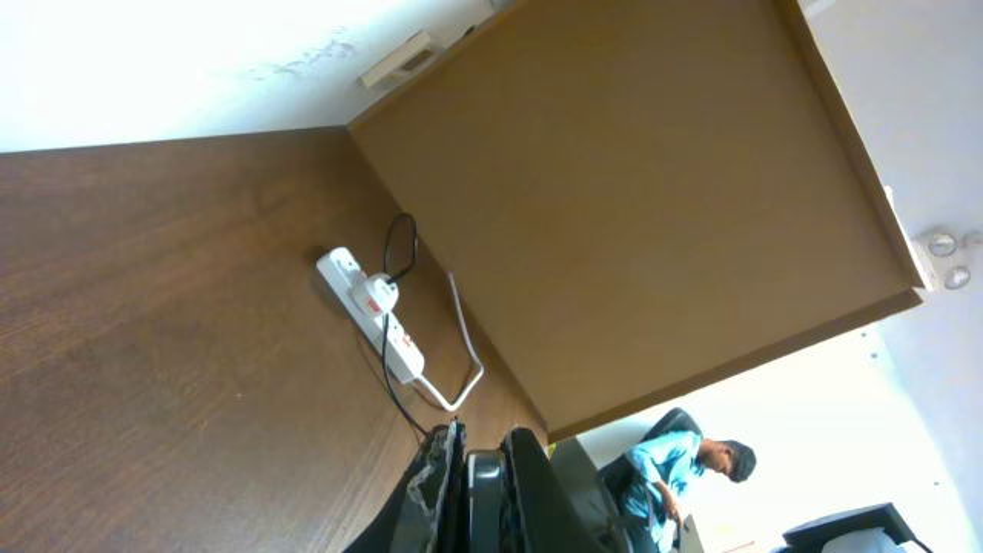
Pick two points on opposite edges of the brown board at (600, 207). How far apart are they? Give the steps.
True size ≈ 76.5 cm
Endpoints: (455, 273), (840, 100)
Apparent size = sqrt((840 - 455)^2 + (273 - 100)^2) = 422 px
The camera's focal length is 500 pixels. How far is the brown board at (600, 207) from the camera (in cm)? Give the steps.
Depth = focal length * true size / apparent size = 500 * 76.5 / 422 = 90.6 cm
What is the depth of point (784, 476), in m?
2.913
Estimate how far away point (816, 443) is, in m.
2.834
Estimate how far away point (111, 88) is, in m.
0.371
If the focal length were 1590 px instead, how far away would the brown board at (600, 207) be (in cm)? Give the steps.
Depth = focal length * true size / apparent size = 1590 * 76.5 / 422 = 288.2 cm
